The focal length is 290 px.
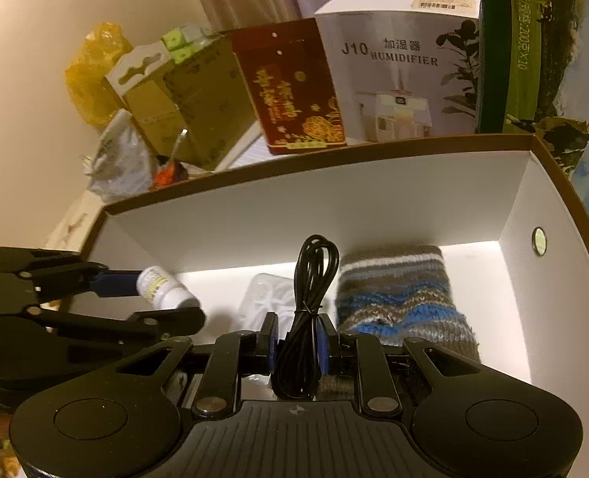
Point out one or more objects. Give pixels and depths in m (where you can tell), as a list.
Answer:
- knitted sock (395, 296): 0.187 m
- cable (309, 292)

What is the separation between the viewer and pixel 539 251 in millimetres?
147

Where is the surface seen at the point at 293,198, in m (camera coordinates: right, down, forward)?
(-0.001, -0.027, 0.199)

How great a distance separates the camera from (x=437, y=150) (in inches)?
6.10

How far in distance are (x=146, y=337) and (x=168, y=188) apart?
116 mm

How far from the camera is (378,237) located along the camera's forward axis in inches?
8.90

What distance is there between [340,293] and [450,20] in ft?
0.725

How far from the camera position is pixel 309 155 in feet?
0.557

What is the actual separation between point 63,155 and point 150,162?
0.667 metres

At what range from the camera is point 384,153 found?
16.2cm

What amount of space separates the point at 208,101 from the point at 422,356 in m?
1.035

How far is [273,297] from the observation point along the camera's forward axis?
223 mm

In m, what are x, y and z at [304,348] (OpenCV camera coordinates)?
(0.004, 0.047, 0.120)

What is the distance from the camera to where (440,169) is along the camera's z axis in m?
0.166

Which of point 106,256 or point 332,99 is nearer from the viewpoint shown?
point 106,256

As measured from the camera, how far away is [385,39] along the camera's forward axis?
0.591 feet

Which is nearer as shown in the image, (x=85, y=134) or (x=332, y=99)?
(x=332, y=99)
